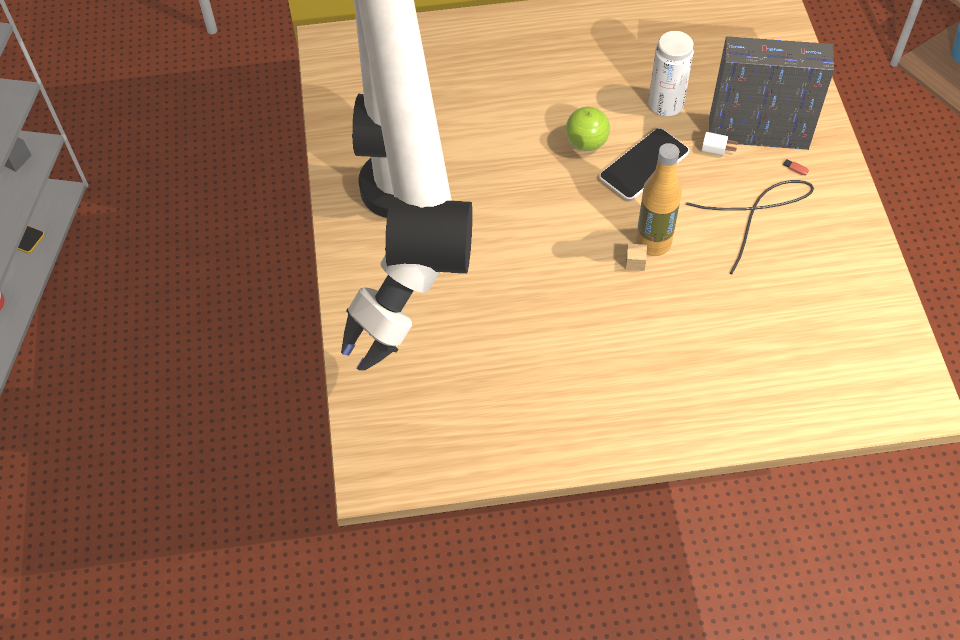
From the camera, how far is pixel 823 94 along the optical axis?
2028 millimetres

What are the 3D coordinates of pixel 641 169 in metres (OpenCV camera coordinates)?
(0.277, -0.258, 2.119)

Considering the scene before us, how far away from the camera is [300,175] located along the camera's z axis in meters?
3.222

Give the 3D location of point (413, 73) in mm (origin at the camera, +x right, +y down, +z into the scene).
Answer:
(-91, -336, 1682)

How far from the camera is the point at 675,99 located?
215.1 cm

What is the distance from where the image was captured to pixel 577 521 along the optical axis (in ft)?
8.838

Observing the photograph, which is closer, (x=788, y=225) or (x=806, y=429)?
(x=806, y=429)

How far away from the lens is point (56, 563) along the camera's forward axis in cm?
266.4

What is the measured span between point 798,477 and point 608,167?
995mm

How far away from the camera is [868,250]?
6.663ft

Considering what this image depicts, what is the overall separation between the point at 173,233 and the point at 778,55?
5.596ft

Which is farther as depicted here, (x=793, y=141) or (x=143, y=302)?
(x=143, y=302)

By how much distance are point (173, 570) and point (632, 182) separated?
131.7 cm

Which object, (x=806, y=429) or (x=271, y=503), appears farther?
(x=271, y=503)

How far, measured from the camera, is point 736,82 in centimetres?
202.8

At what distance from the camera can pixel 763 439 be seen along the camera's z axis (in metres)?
1.851

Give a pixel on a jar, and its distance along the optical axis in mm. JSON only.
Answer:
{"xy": [670, 73], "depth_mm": 2096}

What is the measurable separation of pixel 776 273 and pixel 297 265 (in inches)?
55.71
